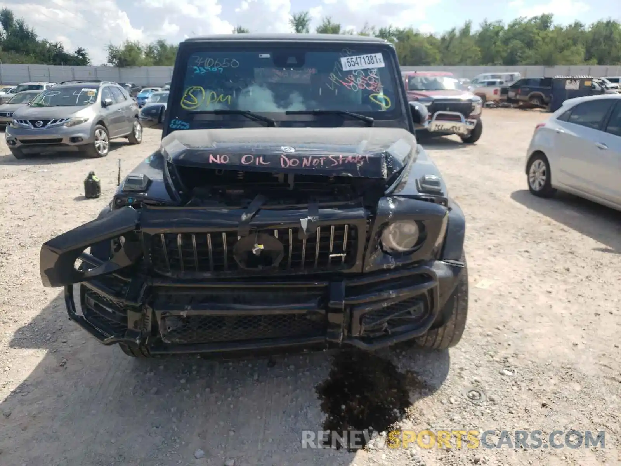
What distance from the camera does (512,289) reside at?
412 centimetres

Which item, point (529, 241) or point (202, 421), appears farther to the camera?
point (529, 241)

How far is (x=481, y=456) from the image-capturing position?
2.37 metres

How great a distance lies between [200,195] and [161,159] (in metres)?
0.59

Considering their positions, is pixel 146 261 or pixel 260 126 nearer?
pixel 146 261

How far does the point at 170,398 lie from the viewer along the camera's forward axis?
2775mm

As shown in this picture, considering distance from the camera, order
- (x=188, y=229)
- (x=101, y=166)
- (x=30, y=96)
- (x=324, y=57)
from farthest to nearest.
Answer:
1. (x=30, y=96)
2. (x=101, y=166)
3. (x=324, y=57)
4. (x=188, y=229)

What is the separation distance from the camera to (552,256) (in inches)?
191

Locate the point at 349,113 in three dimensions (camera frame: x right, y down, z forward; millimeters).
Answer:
(272, -838, 3443)

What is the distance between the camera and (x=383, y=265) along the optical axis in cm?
233

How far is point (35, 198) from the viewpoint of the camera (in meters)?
7.09

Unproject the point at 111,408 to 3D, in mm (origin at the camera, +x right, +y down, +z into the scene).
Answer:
(-1092, 966, 2689)

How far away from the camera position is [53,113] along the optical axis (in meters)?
10.3

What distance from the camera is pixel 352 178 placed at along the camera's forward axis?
264 centimetres

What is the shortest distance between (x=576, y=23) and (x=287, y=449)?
235 feet

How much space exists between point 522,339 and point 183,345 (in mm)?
2327

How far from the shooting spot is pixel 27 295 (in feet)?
13.2

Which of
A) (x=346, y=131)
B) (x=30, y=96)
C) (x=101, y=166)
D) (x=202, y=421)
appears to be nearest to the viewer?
(x=202, y=421)

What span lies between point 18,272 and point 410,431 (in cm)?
377

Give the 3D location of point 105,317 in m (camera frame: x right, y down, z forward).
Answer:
(-1.02, 0.42, 2.44)

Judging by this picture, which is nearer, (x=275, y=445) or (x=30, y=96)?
(x=275, y=445)

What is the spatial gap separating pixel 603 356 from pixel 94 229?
316 centimetres

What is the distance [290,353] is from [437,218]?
39.0 inches
